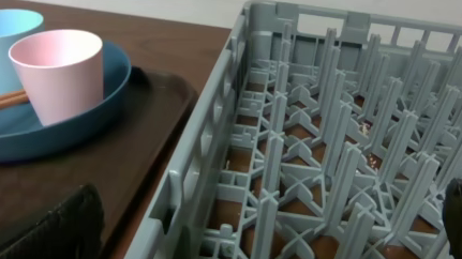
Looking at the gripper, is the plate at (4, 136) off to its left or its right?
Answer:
left
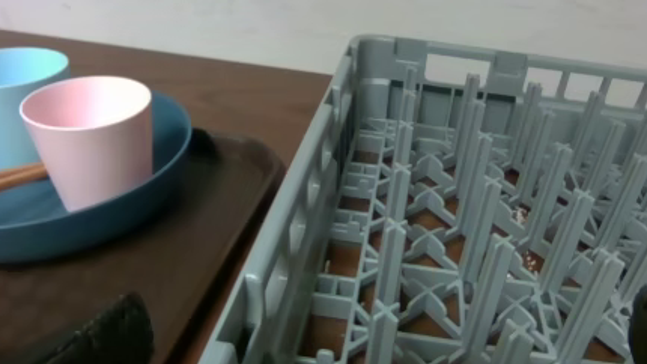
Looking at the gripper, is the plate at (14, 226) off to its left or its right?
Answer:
left
